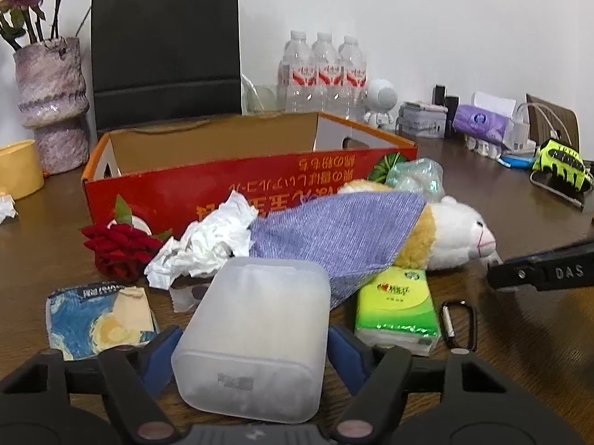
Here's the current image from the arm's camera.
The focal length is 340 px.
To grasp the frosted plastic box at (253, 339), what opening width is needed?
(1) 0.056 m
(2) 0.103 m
1
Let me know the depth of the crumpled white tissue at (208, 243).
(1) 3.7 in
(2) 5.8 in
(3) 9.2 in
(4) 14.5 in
3
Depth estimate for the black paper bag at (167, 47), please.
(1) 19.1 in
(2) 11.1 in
1
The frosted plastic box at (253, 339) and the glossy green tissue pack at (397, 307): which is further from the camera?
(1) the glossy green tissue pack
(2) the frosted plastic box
1
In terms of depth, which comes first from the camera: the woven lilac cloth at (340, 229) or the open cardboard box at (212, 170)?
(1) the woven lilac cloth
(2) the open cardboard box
1
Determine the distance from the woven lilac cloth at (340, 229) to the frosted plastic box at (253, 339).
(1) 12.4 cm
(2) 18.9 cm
1
